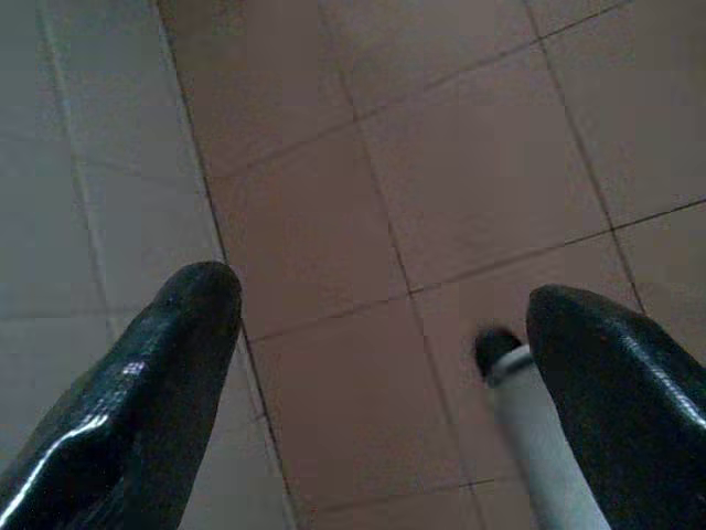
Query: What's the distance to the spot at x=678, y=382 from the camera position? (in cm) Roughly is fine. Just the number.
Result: 6
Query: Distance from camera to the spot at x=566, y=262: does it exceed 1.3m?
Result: No.
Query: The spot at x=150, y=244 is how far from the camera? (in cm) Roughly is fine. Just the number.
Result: 62
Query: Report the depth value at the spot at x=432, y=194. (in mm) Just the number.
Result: 681
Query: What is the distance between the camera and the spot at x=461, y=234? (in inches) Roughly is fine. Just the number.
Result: 26
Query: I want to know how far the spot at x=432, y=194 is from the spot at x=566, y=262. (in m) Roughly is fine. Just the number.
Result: 0.21
